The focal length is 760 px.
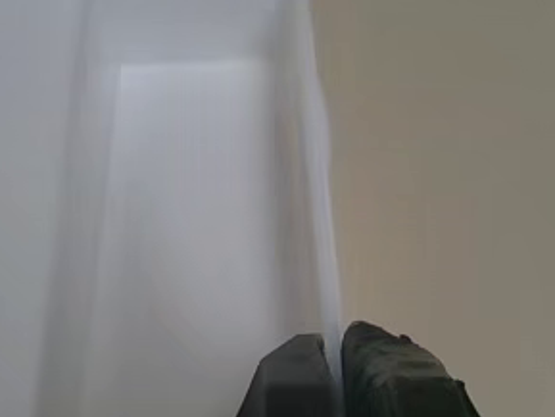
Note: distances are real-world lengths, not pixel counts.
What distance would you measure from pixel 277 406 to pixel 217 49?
103mm

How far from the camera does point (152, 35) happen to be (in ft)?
0.520

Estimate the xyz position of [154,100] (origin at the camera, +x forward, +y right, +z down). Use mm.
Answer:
(153, -24, -21)

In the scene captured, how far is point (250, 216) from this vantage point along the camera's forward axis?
135 mm

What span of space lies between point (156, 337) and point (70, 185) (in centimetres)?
3.6

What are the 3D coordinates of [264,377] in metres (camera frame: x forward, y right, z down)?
(0.076, -0.001, 0.017)

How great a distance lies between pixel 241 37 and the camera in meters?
0.158

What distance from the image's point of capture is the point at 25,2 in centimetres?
17.2

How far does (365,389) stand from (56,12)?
0.413 ft

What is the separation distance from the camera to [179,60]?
6.29 inches

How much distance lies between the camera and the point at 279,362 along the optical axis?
0.080 m

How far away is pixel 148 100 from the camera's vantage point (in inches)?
6.03

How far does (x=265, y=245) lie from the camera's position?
0.131m

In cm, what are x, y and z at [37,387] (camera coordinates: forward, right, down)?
(11.6, -3.8, 2.8)

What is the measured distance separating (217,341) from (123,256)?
0.078ft

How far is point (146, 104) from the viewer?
0.152 metres
